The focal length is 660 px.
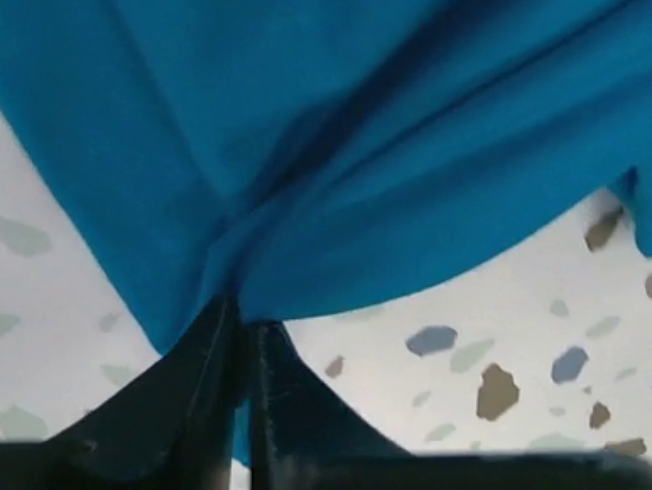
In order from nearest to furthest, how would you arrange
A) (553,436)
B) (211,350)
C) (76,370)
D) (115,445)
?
(115,445)
(211,350)
(76,370)
(553,436)

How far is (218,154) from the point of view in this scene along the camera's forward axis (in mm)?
156

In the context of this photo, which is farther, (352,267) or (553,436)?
(553,436)

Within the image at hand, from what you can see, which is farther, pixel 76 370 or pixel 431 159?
pixel 76 370

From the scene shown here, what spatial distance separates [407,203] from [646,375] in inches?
5.11

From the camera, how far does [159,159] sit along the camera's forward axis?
0.16 metres

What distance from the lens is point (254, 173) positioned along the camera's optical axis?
0.526 feet

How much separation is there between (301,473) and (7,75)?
0.14m

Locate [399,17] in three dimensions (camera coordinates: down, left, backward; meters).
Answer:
(-0.051, -0.016, -0.147)

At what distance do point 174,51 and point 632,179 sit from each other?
121 mm

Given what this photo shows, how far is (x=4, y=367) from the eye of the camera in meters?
0.19

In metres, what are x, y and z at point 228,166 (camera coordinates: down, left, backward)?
(-0.019, 0.024, -0.158)

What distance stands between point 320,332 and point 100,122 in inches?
3.53

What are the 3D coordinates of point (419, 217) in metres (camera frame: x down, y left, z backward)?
(-0.007, -0.023, -0.163)

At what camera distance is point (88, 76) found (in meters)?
0.14

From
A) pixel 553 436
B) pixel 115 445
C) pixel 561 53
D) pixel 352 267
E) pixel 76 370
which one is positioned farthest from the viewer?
pixel 553 436

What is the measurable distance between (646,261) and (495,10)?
0.10 meters

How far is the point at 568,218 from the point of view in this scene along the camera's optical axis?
191 mm

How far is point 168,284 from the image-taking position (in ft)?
0.58

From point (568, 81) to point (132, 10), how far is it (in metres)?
0.10

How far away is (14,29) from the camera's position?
13.5 centimetres

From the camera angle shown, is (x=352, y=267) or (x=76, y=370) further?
(x=76, y=370)

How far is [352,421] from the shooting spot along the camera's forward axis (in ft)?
0.27
